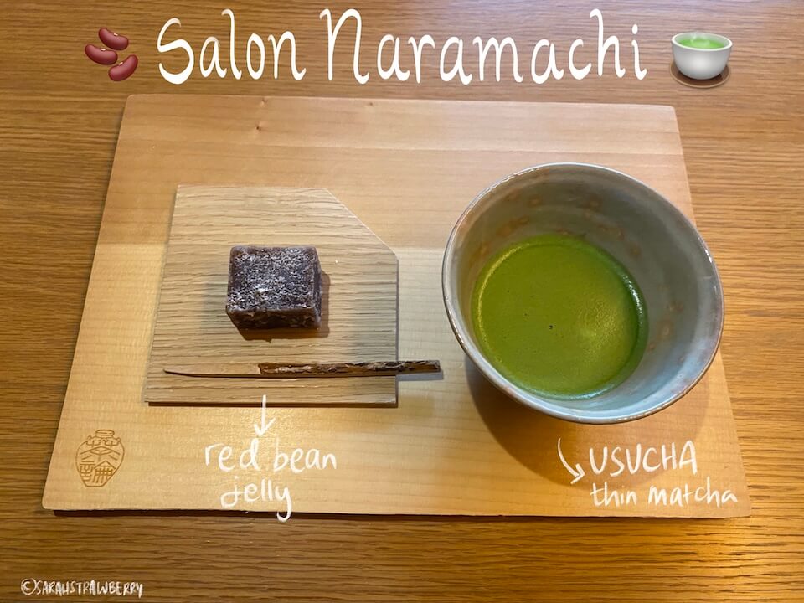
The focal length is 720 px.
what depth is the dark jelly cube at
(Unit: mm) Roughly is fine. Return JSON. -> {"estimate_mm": 316}
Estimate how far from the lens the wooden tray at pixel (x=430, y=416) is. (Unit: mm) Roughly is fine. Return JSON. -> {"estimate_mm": 323}
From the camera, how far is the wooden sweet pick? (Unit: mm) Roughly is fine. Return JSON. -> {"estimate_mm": 322}
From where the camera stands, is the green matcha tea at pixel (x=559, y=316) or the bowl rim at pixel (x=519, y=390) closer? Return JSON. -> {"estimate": "bowl rim"}
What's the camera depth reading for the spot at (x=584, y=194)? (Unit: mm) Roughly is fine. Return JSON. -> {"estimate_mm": 313}
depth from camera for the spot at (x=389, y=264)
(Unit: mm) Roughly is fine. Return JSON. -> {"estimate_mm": 348}
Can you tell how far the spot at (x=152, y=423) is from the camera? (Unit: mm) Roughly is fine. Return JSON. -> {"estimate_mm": 319}
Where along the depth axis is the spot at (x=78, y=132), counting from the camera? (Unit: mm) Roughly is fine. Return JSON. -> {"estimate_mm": 396}
